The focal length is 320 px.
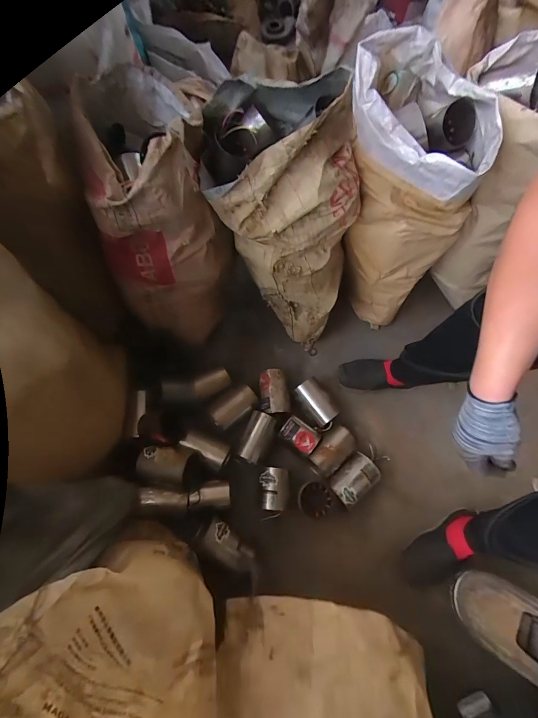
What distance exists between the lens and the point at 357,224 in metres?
0.851

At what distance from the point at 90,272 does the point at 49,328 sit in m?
0.259

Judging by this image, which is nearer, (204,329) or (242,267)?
(242,267)

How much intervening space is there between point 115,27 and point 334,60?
2.917 feet

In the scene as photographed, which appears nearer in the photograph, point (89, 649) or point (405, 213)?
point (89, 649)

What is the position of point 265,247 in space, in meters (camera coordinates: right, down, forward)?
(-0.009, -0.268, 0.780)

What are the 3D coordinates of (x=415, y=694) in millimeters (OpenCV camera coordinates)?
(265, 604, 585)

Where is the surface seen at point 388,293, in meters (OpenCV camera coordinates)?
(0.369, -0.203, 1.003)

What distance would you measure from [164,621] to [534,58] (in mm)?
1272

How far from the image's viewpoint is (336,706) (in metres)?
0.531

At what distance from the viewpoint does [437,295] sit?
41.20 inches

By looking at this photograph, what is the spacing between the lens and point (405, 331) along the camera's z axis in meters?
1.113

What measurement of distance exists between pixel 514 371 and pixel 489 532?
0.542m

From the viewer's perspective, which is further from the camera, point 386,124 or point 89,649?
point 386,124

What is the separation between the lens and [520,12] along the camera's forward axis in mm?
845

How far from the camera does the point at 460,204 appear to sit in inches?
27.47

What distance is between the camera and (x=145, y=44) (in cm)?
153.0

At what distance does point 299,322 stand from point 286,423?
1.045 ft

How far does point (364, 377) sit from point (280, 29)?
6.657 ft

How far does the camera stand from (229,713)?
0.593 m

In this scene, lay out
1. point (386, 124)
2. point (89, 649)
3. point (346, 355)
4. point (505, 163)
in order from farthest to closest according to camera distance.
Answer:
1. point (346, 355)
2. point (505, 163)
3. point (386, 124)
4. point (89, 649)

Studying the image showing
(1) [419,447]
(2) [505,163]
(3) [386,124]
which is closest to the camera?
(3) [386,124]

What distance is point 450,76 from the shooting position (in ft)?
2.327
